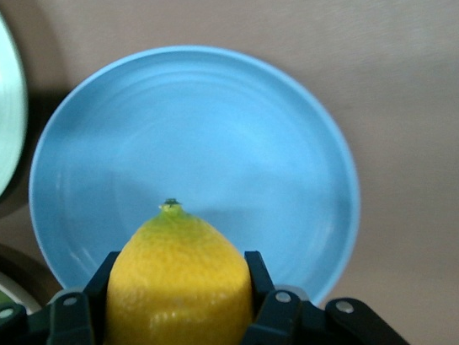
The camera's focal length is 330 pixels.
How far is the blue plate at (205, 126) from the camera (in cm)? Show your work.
Actual span ≈ 20.4 cm
Edge pixels: (33, 160), (357, 180)
Span in the image = √((357 − 33)² + (180 − 160)²) = 325 px
Distance = focal length × actual span ÷ span in the image = 330 × 20.4 ÷ 325 = 20.7 cm
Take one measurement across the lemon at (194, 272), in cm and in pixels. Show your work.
Actual span ≈ 5.2 cm
Edge pixels: (110, 272), (248, 272)
Span in the image = 248 − 110 = 138 px
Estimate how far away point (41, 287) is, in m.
0.26
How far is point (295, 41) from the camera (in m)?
0.20
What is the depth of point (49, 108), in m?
0.22
